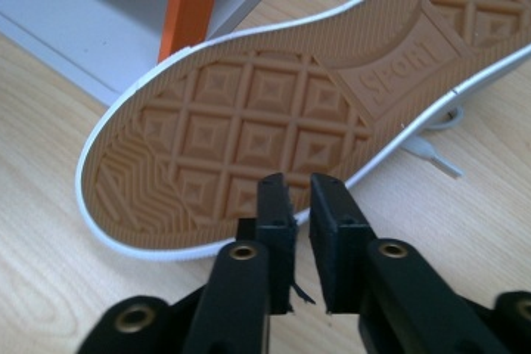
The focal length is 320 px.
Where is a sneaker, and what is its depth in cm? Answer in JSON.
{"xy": [295, 99], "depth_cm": 13.7}
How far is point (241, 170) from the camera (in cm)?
13.5
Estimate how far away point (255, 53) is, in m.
0.142
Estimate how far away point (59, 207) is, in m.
0.177
